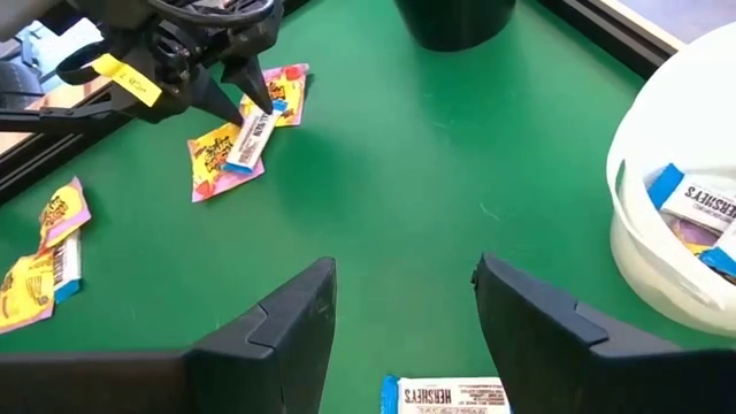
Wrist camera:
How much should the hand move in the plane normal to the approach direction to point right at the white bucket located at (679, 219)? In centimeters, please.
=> Go 18.8 centimeters right and 3.6 centimeters down.
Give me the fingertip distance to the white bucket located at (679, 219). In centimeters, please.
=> About 23.0 centimeters straight-line.
